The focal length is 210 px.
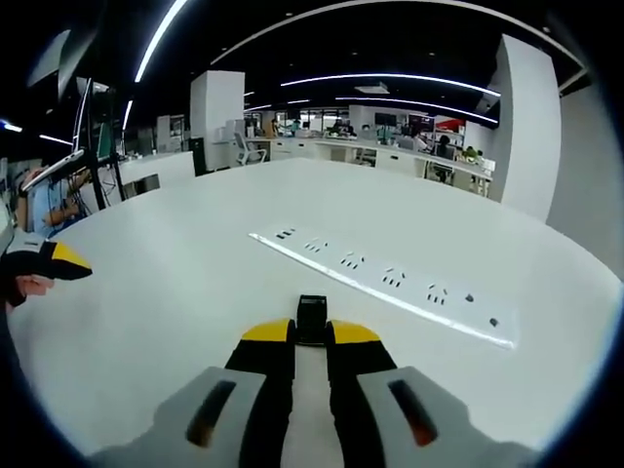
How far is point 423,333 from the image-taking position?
120 mm

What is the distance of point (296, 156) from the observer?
261.0 centimetres

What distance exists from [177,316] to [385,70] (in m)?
4.88

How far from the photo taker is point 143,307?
0.13 meters

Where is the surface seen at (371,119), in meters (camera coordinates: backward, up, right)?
(-4.246, 2.725, 1.464)

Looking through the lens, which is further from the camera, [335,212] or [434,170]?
[434,170]

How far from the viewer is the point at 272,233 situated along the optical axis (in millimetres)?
250

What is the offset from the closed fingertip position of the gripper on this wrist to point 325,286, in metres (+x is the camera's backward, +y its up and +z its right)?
(-0.042, 0.010, 0.001)

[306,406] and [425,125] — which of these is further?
[425,125]

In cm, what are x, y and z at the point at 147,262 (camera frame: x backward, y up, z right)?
(-18.1, -3.4, -18.9)

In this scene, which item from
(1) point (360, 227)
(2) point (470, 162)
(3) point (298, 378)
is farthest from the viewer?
(2) point (470, 162)

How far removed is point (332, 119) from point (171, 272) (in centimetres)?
501.3

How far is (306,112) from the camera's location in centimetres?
444.6

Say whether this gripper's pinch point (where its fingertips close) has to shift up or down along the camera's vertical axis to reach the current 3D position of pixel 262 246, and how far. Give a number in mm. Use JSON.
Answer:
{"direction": "up", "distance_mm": 41}

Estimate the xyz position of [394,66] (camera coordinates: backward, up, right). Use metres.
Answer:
(-2.884, 3.368, 1.691)

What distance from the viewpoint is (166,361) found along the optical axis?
9.1 cm

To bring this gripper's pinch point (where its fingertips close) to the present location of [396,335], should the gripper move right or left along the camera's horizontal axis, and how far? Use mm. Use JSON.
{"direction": "right", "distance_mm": 48}

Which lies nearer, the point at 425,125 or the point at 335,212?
the point at 335,212

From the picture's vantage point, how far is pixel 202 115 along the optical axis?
3.53 meters

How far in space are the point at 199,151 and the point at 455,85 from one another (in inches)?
230.47

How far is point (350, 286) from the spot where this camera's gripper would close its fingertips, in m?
0.05

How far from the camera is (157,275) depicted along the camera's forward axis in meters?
0.17

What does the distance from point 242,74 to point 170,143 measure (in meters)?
2.68

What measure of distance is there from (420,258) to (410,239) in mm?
45

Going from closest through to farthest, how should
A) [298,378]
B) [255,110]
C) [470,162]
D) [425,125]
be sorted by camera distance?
[298,378] → [470,162] → [425,125] → [255,110]

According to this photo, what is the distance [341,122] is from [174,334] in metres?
5.03

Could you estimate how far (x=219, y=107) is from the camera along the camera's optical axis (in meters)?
3.60
